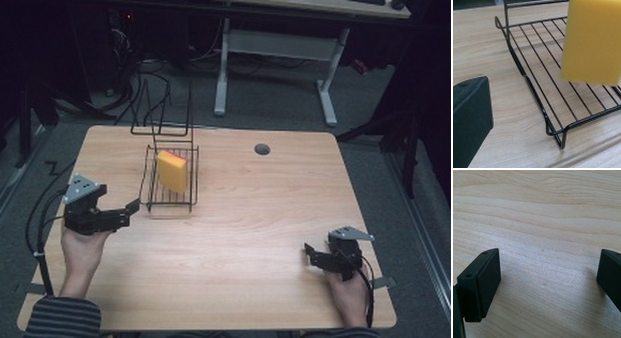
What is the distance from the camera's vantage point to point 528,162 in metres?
0.244

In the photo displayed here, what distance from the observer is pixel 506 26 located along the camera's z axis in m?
0.345

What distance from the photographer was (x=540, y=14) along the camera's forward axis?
44.2 centimetres

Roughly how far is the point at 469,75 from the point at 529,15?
0.588ft

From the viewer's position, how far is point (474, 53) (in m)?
0.356

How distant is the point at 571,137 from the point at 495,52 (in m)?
0.175

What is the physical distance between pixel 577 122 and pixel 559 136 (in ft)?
0.164

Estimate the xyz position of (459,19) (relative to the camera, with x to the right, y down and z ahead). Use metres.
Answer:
(-0.131, -0.111, 0.418)

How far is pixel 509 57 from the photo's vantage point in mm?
353

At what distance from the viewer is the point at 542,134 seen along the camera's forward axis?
26.6 cm

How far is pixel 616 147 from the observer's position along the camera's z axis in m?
0.253

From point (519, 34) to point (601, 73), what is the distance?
0.187 metres

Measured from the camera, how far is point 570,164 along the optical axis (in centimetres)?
24.2

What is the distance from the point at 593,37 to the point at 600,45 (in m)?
0.011

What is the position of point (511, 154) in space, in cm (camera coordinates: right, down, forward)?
(-2.6, 7.3, 25.0)

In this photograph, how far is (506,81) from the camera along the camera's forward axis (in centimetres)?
31.9

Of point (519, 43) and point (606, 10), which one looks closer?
point (606, 10)

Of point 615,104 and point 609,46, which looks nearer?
point 609,46

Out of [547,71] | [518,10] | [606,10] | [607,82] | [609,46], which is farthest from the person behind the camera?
[518,10]

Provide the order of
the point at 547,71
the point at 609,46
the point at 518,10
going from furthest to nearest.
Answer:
the point at 518,10, the point at 547,71, the point at 609,46

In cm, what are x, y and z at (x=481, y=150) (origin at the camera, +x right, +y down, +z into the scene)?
(-5.6, 6.8, 25.3)

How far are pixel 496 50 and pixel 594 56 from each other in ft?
0.572
